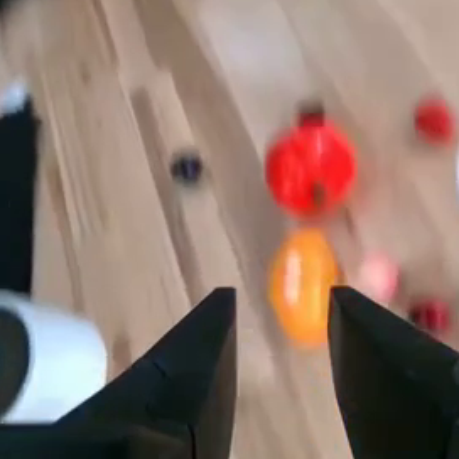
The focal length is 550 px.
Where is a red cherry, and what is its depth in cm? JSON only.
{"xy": [434, 118], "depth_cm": 34.4}
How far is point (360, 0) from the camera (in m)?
0.419
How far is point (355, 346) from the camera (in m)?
0.085
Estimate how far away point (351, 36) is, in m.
0.412
